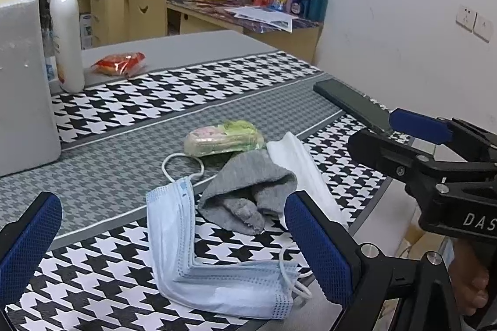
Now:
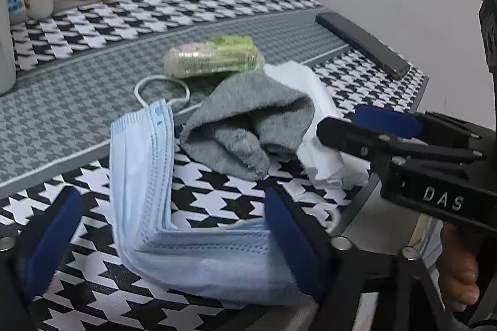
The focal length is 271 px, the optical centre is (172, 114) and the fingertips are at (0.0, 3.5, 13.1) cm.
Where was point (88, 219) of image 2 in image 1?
[131, 263]
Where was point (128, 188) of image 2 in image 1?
[163, 241]
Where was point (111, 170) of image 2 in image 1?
[148, 228]
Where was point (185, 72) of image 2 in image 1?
[201, 153]
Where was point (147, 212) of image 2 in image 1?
[180, 256]
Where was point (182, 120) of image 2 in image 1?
[199, 190]
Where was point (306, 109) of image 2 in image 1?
[291, 183]
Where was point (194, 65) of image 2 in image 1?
[208, 148]
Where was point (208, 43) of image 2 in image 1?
[219, 127]
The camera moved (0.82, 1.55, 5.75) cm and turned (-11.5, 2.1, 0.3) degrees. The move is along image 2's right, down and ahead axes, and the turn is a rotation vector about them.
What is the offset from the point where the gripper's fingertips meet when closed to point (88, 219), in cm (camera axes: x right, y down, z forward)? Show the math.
Same point in image 1: (131, 263)
Lens distortion: large, but it has little effect on this depth
Without the rotation = (131, 263) rotated by (11.5, -2.1, -0.3) degrees = (125, 199)
Parallax in x = 125 - 88 = 37 px
Pixels from centre = 125 - 172 = -47 px
Depth = (focal length * move right - pixels from centre * move ahead) / parallax = (271 * 0.82 - (-47) * 5.75) / 37 = (222.22 - (-270.25)) / 37 = 492.47 / 37 = 13.3 cm
Right of the camera ~ -4.5 cm
Down from the camera ~ 5.7 cm
Offset = (right, down, depth) - fingertips = (-4.5, 5.7, 13.3) - (0.0, 3.5, 13.1) = (-4.5, 2.2, 0.2) cm
Between the fingers? no
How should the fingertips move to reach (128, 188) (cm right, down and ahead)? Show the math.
Same point in image 1: (163, 241)
Lens distortion: large, but it has little effect on this depth
Without the rotation = (163, 241) rotated by (11.5, -2.1, -0.3) degrees = (154, 180)
Parallax in x = 154 - 128 = 26 px
Pixels from centre = 154 - 172 = -18 px
Depth = (focal length * move right - pixels from centre * move ahead) / parallax = (271 * 0.82 - (-18) * 5.75) / 26 = (222.22 - (-103.5)) / 26 = 325.72 / 26 = 12.5 cm
Right of the camera = (x - centre x) * depth / focal length = (128 - 172) * 12.5 / 271 = -2.0 cm
Down from the camera = (y - centre y) * depth / focal length = (188 - 114) * 12.5 / 271 = 3.4 cm
Offset = (right, down, depth) - fingertips = (-2.0, 3.4, 12.5) - (0.0, 3.5, 13.1) = (-2.0, -0.1, -0.6) cm
Between the fingers? maybe
